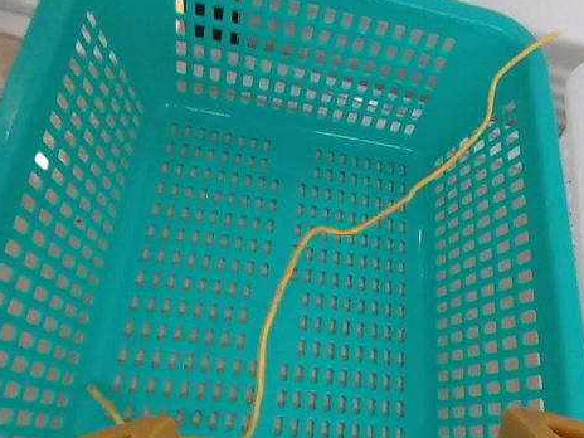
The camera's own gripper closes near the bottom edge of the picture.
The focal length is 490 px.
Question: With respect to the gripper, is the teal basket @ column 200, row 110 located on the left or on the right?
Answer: left

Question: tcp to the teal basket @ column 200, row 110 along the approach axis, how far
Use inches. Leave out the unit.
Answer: 10.7

